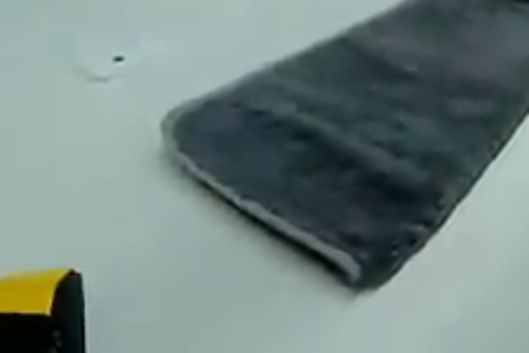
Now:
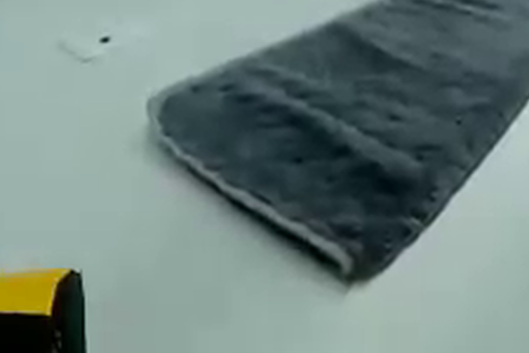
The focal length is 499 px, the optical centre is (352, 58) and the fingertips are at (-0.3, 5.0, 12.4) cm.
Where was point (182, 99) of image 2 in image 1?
[196, 115]
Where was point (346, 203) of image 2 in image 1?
[354, 213]
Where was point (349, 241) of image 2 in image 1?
[357, 249]
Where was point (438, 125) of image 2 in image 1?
[443, 134]
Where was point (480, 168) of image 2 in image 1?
[485, 174]
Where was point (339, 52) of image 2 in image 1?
[347, 66]
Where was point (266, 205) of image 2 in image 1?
[277, 217]
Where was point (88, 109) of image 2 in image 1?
[100, 127]
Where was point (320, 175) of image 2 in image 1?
[329, 186]
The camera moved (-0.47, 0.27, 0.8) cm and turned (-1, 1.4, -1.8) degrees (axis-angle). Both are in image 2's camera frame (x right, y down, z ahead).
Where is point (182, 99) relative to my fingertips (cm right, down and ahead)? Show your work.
Same point in image 1: (196, 115)
Lens distortion: small
With the camera's turn undone = (196, 115) rotated by (1, -1.4, 1.8) degrees = (181, 101)
Disparity in y = 101 - 99 = 2 px, too small to triangulate
Estimated depth ≈ 29.6 cm
Right of the camera ≈ -10.6 cm
Down from the camera ≈ 2.5 cm
Offset = (right, down, depth) - fingertips = (-10.6, 2.5, 29.6) - (-0.3, 5.0, 12.4) = (-10.3, -2.5, 17.2) cm
Between the fingers? no
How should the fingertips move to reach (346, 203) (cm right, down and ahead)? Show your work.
Same point in image 1: (354, 213)
Lens distortion: small
With the camera's turn undone = (354, 213) rotated by (1, -1.4, 1.8) degrees = (337, 203)
Disparity in x = 337 - 346 = -9 px, too small to triangulate
Estimated depth ≈ 23.3 cm
Right of the camera ≈ -0.3 cm
Down from the camera ≈ 7.0 cm
Offset = (right, down, depth) - fingertips = (-0.3, 7.0, 23.3) - (-0.3, 5.0, 12.4) = (0.0, 2.0, 10.9) cm
Between the fingers? no
